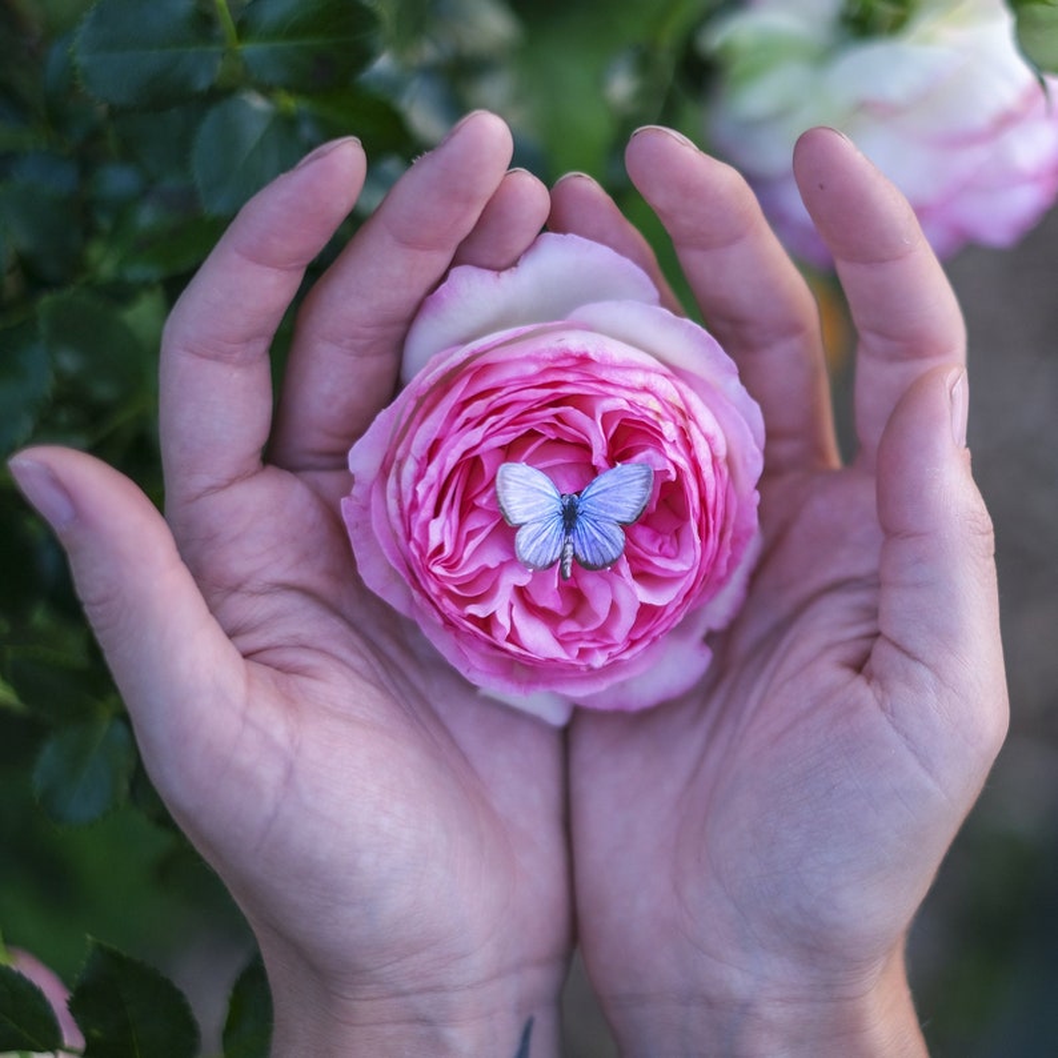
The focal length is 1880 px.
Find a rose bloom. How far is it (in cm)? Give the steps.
Location: (570, 423)
Edge pixels: (538, 239), (582, 702)
Span in pixels = √((582 − 538)² + (702 − 239)²) = 465 px
Actual span ≈ 8.7 cm
Depth = focal length × actual span ÷ span in pixels = 1880 × 8.7 ÷ 465 = 35.2 cm
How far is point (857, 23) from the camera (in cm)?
37.7
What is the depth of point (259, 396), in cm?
35.1
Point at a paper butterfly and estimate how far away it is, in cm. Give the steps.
Location: (572, 515)
Edge pixels: (505, 520), (645, 505)
Span in pixels = √((645 − 505)² + (520 − 505)²) = 141 px
Actual span ≈ 2.6 cm
Depth = focal length × actual span ÷ span in pixels = 1880 × 2.6 ÷ 141 = 34.7 cm
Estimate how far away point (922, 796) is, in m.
0.347
